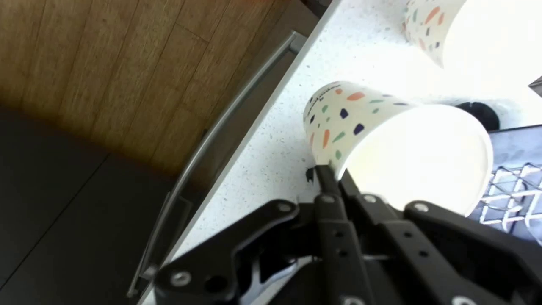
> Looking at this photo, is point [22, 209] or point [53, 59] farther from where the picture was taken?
point [53, 59]
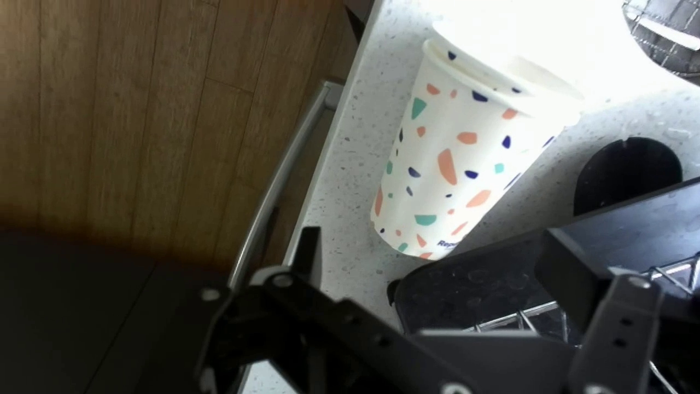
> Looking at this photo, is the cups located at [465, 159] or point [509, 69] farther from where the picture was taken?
point [509, 69]
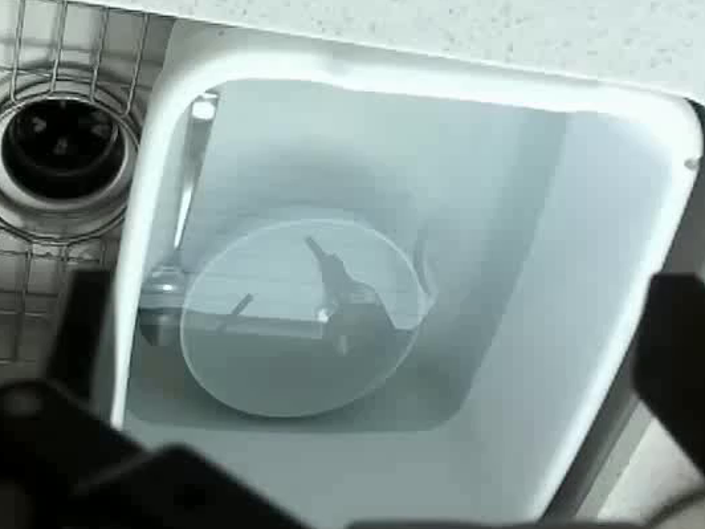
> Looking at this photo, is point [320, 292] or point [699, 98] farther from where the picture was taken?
point [320, 292]
